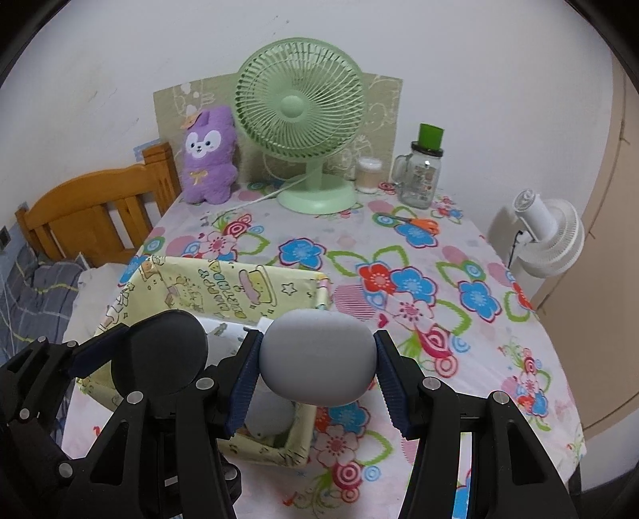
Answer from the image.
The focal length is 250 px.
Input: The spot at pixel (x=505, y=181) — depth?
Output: approximately 58.0 cm
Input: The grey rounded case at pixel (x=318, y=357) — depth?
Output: approximately 10.2 cm
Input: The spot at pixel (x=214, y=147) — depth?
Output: approximately 42.9 cm
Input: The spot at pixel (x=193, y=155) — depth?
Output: approximately 42.9 cm
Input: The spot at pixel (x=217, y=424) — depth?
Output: approximately 6.1 cm
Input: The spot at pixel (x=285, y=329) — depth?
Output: approximately 11.0 cm
